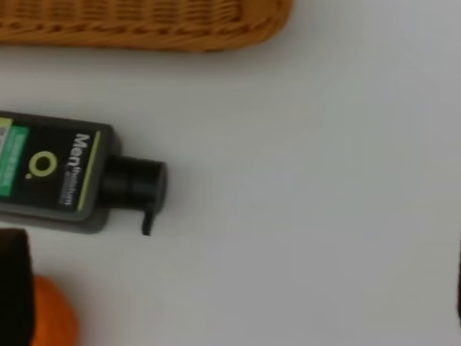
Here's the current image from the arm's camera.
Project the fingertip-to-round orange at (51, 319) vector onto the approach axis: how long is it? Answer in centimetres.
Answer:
approximately 18.6 cm
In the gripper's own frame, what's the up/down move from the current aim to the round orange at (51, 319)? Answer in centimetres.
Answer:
down by 17.9 cm
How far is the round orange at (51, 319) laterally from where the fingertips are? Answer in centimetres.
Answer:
left by 9.8 cm
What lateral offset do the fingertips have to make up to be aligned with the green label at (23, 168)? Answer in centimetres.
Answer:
left by 12.0 cm
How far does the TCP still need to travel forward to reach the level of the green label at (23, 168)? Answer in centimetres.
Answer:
approximately 23.7 cm
